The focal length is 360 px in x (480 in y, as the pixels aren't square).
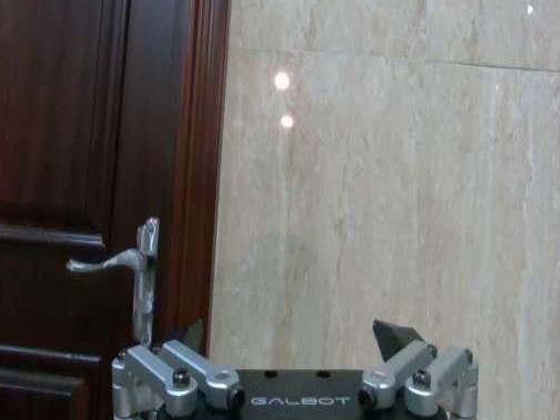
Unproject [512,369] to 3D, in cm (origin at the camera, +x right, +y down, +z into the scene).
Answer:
(25.9, 13.4, 40.8)

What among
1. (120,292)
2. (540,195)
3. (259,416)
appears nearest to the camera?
(259,416)

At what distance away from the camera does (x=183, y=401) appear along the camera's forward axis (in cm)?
12.3

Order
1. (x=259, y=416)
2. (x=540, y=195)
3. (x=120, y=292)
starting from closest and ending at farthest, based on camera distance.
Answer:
(x=259, y=416) < (x=540, y=195) < (x=120, y=292)

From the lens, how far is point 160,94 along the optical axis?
1.763 feet

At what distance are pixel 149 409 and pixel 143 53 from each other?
484mm

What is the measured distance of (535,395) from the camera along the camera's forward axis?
0.406 meters

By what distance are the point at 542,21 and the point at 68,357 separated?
706mm

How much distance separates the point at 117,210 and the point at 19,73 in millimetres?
228

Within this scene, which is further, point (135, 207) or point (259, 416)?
point (135, 207)

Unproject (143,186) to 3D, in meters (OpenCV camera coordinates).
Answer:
(-0.203, -0.026, 0.530)

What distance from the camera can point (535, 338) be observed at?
1.343 feet

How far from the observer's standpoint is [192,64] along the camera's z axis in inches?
16.83

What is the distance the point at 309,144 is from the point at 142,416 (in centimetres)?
31.9

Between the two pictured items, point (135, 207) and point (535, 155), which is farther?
point (135, 207)

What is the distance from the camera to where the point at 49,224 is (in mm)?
532

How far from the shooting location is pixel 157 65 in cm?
54.0

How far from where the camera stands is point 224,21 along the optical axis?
16.65 inches

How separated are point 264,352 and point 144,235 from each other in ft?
0.733

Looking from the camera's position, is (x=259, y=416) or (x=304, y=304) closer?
(x=259, y=416)

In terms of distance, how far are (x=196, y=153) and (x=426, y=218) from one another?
0.272 meters

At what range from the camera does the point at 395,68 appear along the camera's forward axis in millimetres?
432

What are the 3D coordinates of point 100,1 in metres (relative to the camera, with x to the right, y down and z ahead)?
(-0.278, -0.242, 0.548)
